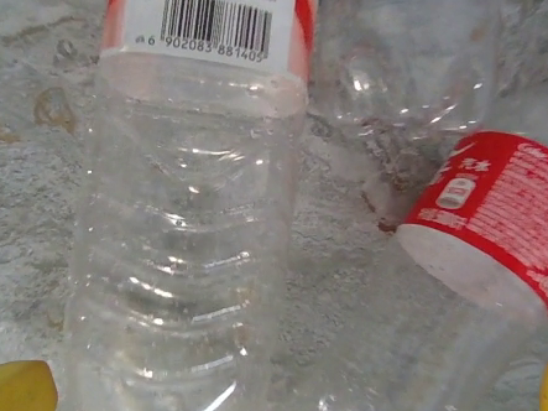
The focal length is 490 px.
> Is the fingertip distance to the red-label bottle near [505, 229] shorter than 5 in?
Yep
